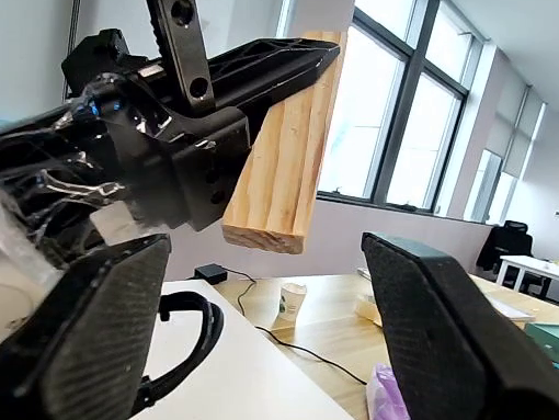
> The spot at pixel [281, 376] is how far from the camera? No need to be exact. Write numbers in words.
Sixty-one centimetres.
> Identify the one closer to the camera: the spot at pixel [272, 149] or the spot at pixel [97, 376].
The spot at pixel [97, 376].
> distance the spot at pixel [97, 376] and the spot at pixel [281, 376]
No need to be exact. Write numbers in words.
Sixty-one centimetres.
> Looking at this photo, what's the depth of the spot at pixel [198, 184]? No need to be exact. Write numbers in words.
Fourteen centimetres.
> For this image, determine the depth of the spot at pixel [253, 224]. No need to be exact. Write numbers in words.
Twelve centimetres.
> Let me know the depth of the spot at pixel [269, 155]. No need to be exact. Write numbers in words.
Thirteen centimetres.
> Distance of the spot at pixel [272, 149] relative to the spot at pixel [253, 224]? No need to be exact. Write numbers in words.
Three centimetres.
